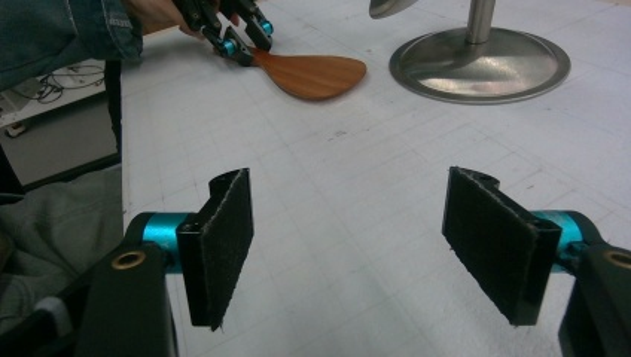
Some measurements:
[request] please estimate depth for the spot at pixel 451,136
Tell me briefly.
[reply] 22.5 centimeters from the camera.
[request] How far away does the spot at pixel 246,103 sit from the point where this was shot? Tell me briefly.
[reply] Approximately 30.4 centimeters.
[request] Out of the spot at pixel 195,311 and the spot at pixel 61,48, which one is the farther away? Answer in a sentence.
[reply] It would be the spot at pixel 61,48.
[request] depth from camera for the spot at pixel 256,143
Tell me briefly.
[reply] 25.4 centimeters from the camera.
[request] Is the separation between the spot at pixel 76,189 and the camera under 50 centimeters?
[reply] Yes.
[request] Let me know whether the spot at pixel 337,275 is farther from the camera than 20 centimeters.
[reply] No.
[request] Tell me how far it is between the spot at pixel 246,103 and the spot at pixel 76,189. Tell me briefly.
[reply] About 20.9 centimeters.
